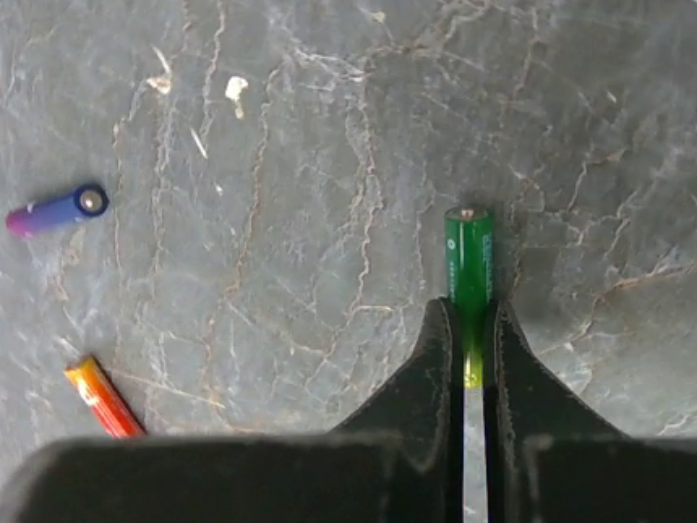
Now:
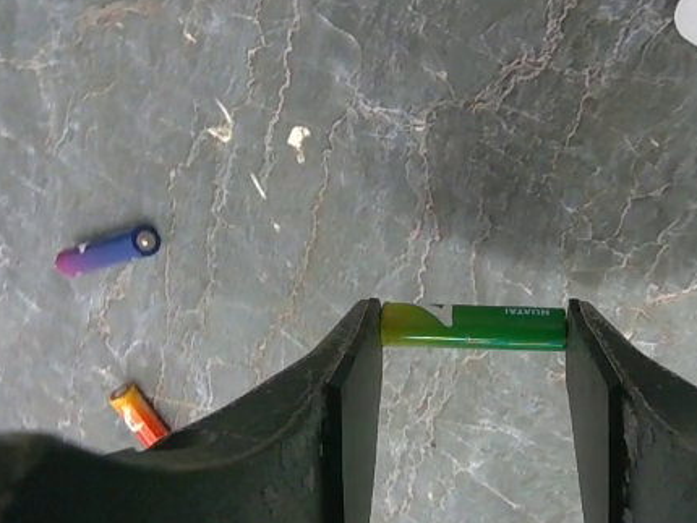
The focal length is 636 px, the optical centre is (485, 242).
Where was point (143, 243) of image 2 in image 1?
[87, 204]
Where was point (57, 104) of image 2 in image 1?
[3, 51]
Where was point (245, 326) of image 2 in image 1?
[194, 298]
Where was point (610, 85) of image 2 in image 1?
[560, 26]
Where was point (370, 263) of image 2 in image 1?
[313, 232]
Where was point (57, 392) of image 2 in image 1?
[23, 361]
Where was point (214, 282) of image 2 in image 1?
[162, 249]
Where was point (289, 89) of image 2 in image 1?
[224, 35]
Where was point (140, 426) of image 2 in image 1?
[95, 400]
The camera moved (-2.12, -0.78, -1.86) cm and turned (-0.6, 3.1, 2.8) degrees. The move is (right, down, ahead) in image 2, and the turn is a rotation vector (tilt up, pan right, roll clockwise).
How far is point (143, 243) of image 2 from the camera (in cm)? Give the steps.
Match in image 1: (87, 204)
Lens distortion: small
Without the rotation = (87, 204) rotated by (0.6, -3.1, -2.8) degrees = (36, 217)
Parallax in x = 36 − 143 = -107 px
Pixels from centre = 36 − 485 = -449 px
Depth = (focal length × move right − pixels from centre × move ahead) ÷ parallax = (636 × (-2.12) − (-449) × (-1.86)) ÷ (-107) = (-1348.32 − 835.14) ÷ (-107) = -2183.46 ÷ (-107) = 20.4 cm
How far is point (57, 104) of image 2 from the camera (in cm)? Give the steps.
Match in image 1: (3, 51)
Lens distortion: too large to triangulate
Estimated depth ≈ 19.2 cm
